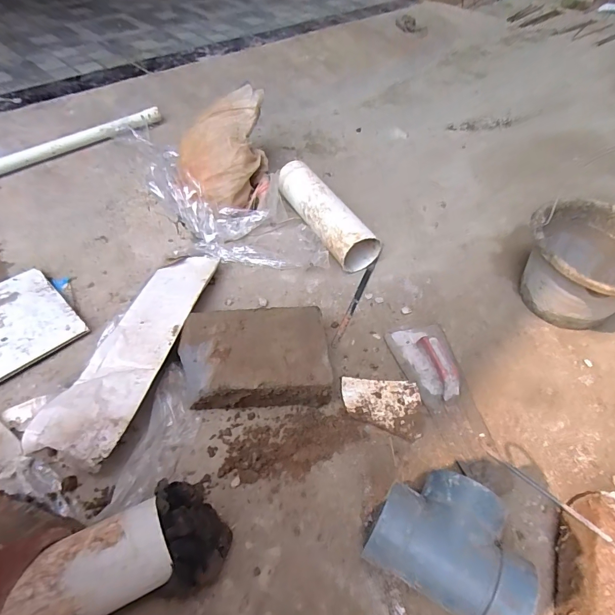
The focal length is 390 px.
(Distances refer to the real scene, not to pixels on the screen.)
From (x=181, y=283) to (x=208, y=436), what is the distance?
0.940ft

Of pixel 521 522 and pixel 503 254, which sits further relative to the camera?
pixel 503 254

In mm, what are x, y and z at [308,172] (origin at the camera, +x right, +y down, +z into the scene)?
(3, -307, 891)

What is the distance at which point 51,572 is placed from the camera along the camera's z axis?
38.9 cm

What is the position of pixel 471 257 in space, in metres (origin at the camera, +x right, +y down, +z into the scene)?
(0.361, -0.111, 0.864)

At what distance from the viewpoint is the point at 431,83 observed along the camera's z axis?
1.466m

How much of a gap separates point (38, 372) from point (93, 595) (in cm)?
38.0

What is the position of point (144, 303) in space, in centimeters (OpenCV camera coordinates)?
(-28.8, -0.7, 69.1)

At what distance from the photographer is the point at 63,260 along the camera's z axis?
79.8 centimetres

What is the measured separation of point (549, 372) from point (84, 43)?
1.796m

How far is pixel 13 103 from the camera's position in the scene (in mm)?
1049

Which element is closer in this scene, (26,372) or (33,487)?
(33,487)

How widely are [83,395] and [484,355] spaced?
0.638m

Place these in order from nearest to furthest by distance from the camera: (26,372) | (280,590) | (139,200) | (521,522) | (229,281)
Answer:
(280,590) → (521,522) → (26,372) → (229,281) → (139,200)

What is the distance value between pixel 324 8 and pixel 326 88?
2.705ft

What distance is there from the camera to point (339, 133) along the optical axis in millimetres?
1213

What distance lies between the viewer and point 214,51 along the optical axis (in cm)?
139.6

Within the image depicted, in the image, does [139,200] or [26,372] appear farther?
[139,200]

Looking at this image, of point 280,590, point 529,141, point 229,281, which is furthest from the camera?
point 529,141

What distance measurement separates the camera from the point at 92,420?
0.509 m

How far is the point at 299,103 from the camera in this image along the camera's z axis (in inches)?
51.82

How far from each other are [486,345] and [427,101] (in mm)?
1046

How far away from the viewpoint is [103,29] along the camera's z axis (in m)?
1.440
